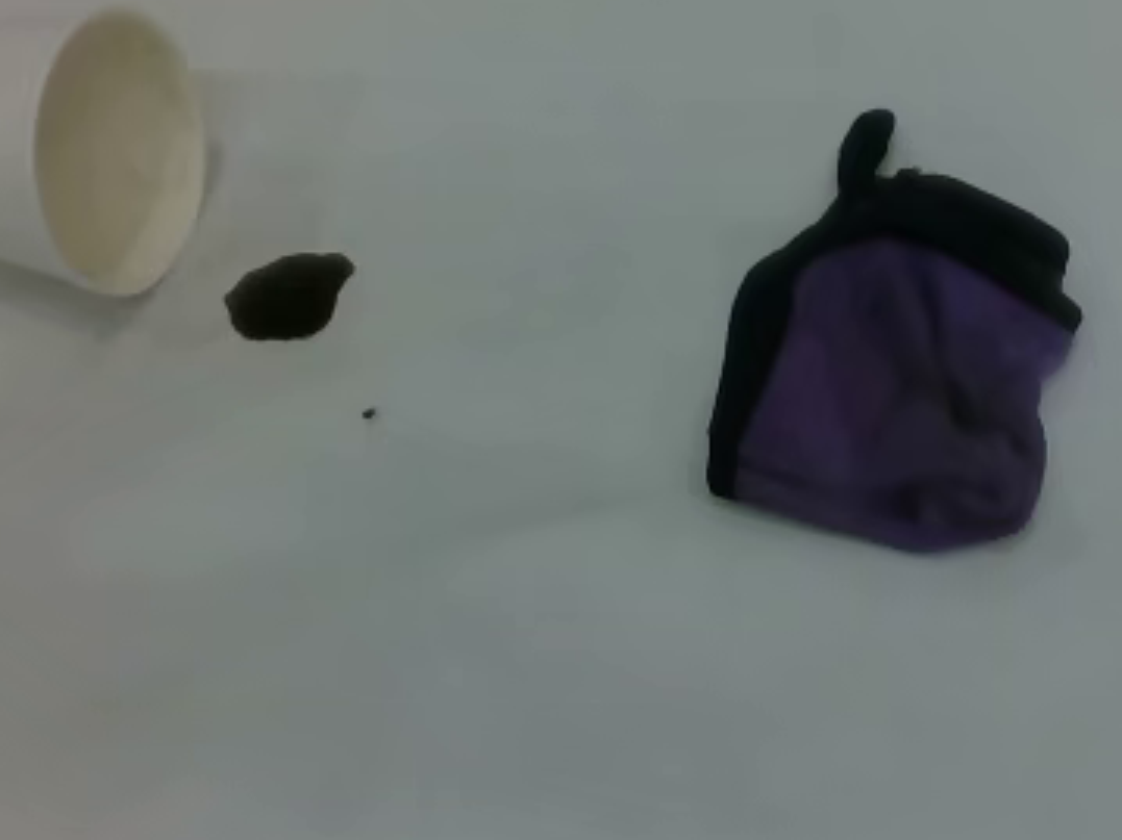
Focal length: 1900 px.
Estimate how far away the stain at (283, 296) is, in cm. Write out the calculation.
True size ≈ 3.7 cm
Edge pixels: (226, 296), (339, 296)
Size in pixels = 339 - 226 = 113 px
Depth = focal length * true size / size in pixels = 1900 * 3.7 / 113 = 62.2 cm
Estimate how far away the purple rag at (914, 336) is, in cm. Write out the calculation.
True size ≈ 9.9 cm
Edge pixels: (742, 290), (1053, 374)
Size in pixels = sqrt((1053 - 742)^2 + (374 - 290)^2) = 322 px
Depth = focal length * true size / size in pixels = 1900 * 9.9 / 322 = 58.4 cm
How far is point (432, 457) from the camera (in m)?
0.58
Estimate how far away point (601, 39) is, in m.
0.67
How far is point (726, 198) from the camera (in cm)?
62.8
